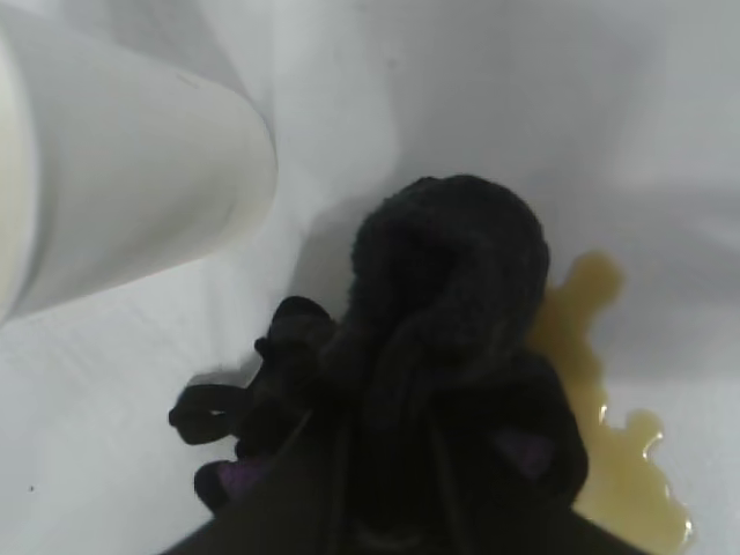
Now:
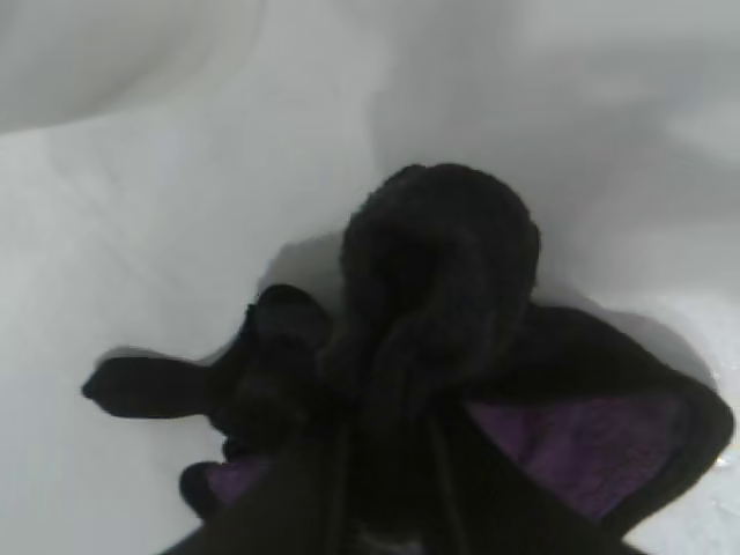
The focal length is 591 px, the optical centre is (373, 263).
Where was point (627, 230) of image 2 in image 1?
[616, 321]
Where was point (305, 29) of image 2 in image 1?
[318, 181]
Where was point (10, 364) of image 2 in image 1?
[106, 489]
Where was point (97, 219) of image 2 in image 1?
[170, 354]
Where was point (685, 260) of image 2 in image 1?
[677, 345]
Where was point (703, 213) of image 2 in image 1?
[684, 298]
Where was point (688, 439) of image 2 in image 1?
out of view
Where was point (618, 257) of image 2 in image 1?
[613, 347]
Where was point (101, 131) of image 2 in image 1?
[170, 281]
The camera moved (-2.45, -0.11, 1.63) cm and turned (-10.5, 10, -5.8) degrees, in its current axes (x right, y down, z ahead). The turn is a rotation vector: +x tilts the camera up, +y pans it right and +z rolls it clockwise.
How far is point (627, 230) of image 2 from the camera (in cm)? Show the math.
Match in image 1: (616, 321)
Lens distortion: small
With the camera's turn undone = (616, 321) rotated by (10.5, -10, 5.8) degrees = (500, 230)
Disparity in x = 500 - 627 = -127 px
Pixels from centre = 500 - 373 = 127 px
Depth = (focal length × move right - pixels from centre × move ahead) / disparity = (591 × (-2.45) - 127 × 1.63) / (-127) = (-1447.95 - 207.01) / (-127) = -1654.96 / (-127) = 13.0 cm
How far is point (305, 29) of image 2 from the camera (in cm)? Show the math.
Match in image 1: (318, 181)
Lens distortion: small
With the camera's turn undone = (318, 181) rotated by (10.5, -10, 5.8) degrees = (221, 51)
Disparity in x = 221 - 305 = -84 px
Pixels from centre = 221 - 373 = -152 px
Depth = (focal length × move right - pixels from centre × move ahead) / disparity = (591 × (-2.45) - (-152) × 1.63) / (-84) = (-1447.95 - (-247.76)) / (-84) = -1200.19 / (-84) = 14.3 cm
